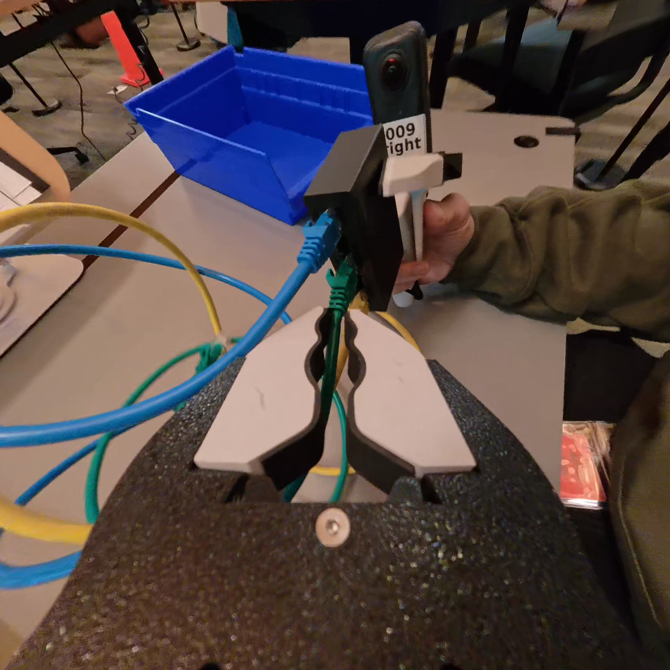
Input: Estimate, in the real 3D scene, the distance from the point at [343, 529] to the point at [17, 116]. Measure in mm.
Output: 4118 mm
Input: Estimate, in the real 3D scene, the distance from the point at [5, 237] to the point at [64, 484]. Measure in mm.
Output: 240 mm
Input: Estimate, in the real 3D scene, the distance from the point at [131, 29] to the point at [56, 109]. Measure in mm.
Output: 1510 mm
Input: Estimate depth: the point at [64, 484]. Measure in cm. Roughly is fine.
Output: 25 cm
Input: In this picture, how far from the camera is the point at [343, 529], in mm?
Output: 51 mm
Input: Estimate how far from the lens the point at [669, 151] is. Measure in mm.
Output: 597 mm
